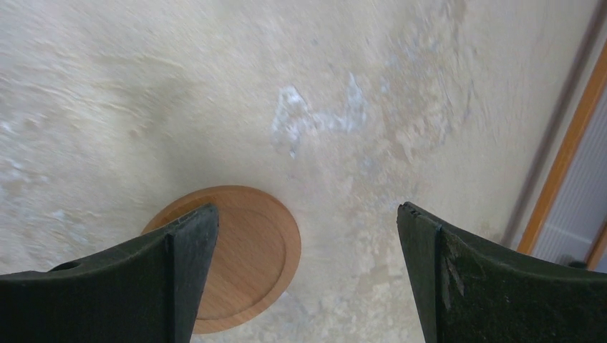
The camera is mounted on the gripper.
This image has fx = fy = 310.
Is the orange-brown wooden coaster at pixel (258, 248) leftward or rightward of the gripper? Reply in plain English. To bring the tool in line with the orange-brown wooden coaster at pixel (258, 248), nudge it left.
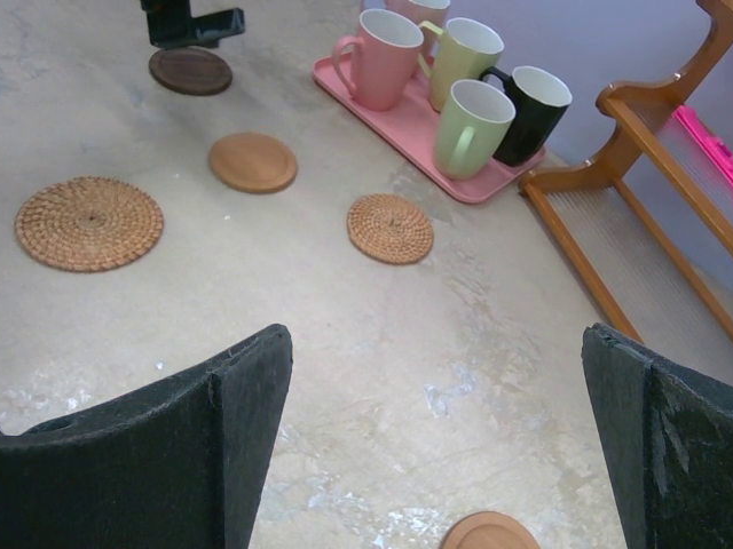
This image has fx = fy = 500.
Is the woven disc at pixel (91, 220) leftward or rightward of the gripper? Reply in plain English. To bring the tool in line with the woven disc at pixel (91, 220), nudge it left.
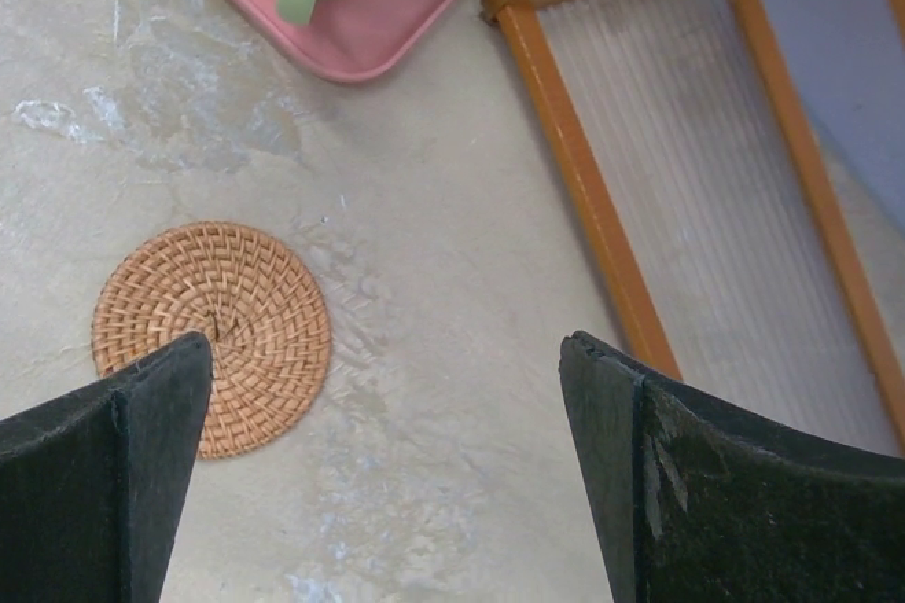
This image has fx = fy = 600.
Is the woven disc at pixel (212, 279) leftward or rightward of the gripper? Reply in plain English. To bring the tool in line with the woven disc at pixel (212, 279), nudge it left.
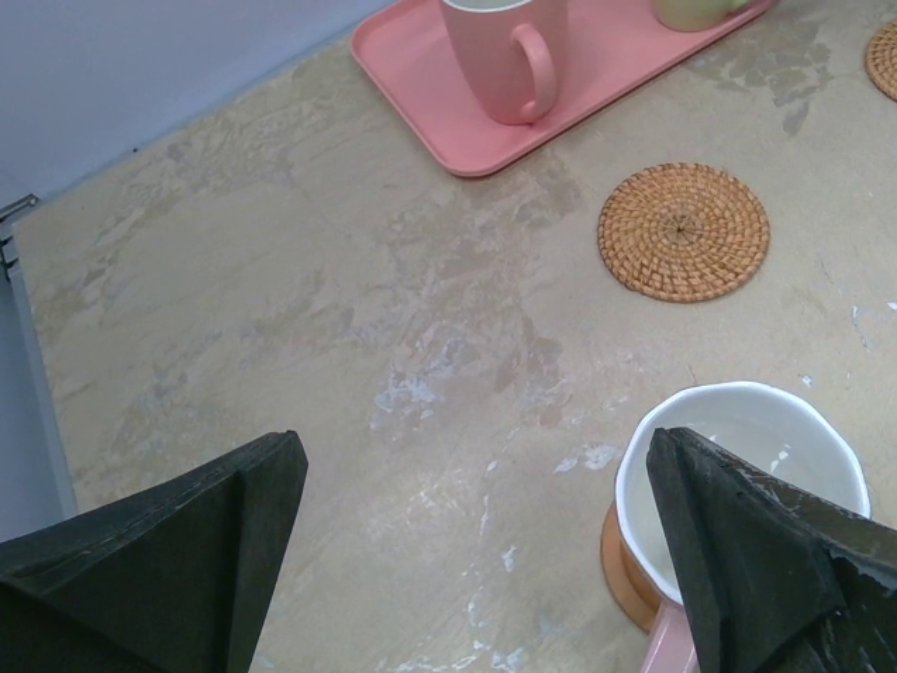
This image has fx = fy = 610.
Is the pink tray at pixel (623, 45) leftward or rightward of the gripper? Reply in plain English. To bring the tool in line with the pink tray at pixel (623, 45), nudge it right.
